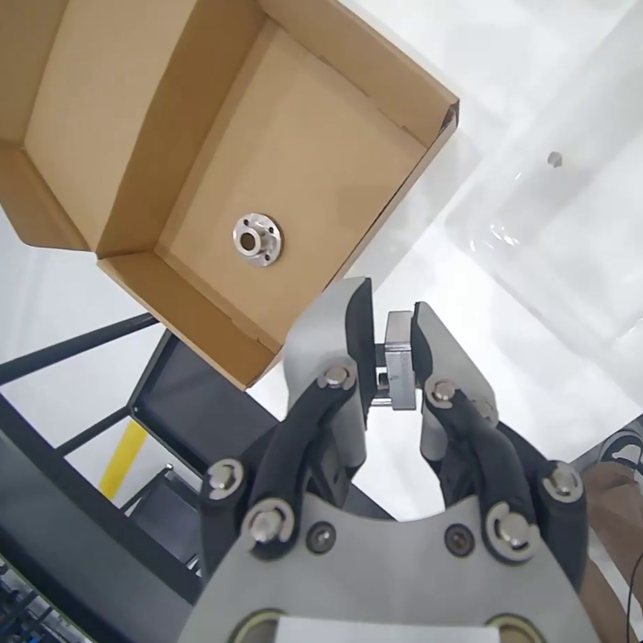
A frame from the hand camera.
1. Can you tell me whether the round metal flange or the small grey metal block is closer to the camera? Answer in JSON.
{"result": "small grey metal block"}
2. I'm curious how wide the round metal flange is. In inches, please. No need to be exact. Answer in JSON.
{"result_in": 2}
